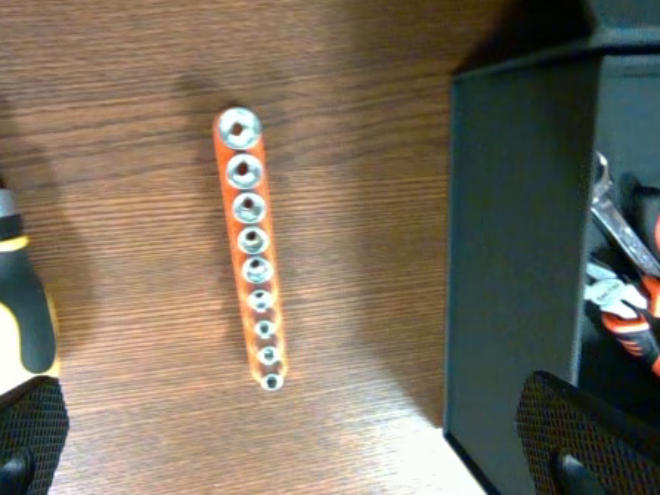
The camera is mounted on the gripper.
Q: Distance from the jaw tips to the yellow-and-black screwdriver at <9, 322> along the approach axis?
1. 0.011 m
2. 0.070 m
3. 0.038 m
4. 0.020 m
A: 2
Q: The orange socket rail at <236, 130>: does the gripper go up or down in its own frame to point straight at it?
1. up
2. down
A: 1
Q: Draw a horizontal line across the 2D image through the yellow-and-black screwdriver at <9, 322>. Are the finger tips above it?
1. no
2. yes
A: 1
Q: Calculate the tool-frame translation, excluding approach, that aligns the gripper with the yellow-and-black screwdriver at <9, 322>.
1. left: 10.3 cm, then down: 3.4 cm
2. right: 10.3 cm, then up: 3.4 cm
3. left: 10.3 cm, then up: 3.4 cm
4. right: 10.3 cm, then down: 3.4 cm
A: 1
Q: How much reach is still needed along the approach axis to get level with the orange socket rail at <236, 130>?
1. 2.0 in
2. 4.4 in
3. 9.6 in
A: 2
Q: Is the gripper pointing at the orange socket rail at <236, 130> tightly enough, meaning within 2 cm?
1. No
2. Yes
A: 1
